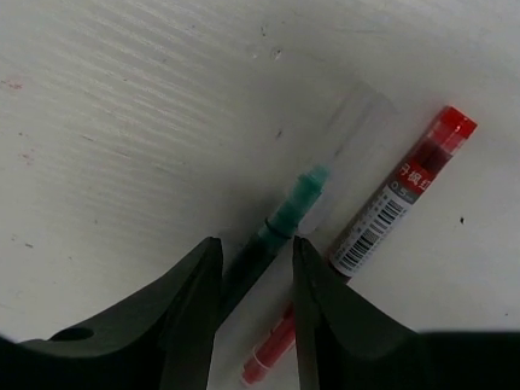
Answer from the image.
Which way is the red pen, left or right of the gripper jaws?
right
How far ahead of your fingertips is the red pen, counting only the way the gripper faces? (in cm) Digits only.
1.7
